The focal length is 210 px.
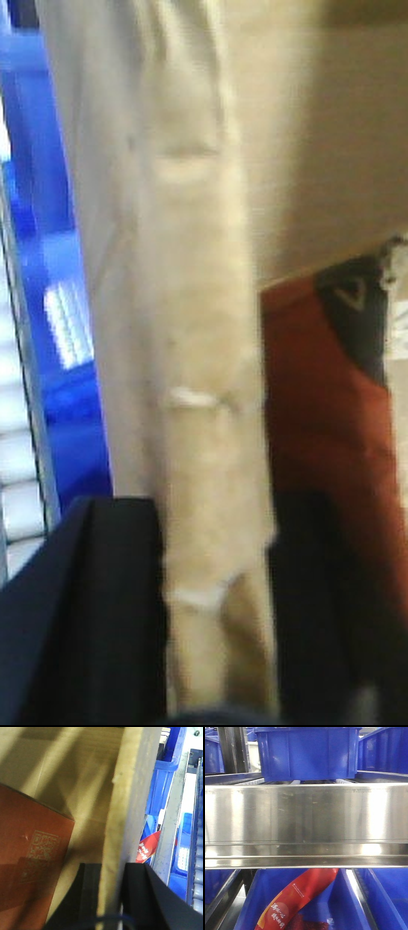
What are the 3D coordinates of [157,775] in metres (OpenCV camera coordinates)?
(0.133, -0.126, 0.485)

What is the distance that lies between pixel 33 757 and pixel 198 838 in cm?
42.1

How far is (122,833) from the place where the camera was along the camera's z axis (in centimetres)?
7.4

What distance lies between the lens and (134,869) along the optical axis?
3.96 inches

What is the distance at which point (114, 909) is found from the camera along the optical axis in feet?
0.268

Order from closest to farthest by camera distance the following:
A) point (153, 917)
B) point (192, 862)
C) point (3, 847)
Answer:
point (153, 917) < point (3, 847) < point (192, 862)

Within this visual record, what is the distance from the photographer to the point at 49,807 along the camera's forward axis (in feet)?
0.668

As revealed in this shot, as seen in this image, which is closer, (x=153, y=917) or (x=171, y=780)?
(x=153, y=917)

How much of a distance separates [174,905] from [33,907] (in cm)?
18.5

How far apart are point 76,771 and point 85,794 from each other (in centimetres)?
3.7

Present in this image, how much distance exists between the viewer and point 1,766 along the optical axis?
1.004ft

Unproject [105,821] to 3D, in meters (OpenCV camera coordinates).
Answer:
(0.005, -0.009, 0.267)

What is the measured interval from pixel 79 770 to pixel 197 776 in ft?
1.799

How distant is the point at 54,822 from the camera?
0.716 feet

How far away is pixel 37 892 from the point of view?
22.3cm

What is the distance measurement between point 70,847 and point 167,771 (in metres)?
0.335

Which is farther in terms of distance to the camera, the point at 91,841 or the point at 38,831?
the point at 91,841

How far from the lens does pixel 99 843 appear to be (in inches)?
10.36

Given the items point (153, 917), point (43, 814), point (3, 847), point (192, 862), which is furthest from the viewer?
point (192, 862)

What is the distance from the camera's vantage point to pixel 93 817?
0.266m

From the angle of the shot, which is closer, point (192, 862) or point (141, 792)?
point (141, 792)

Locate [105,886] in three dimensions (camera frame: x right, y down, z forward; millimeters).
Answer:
(2, 20, 74)

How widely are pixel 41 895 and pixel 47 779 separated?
5.82 inches
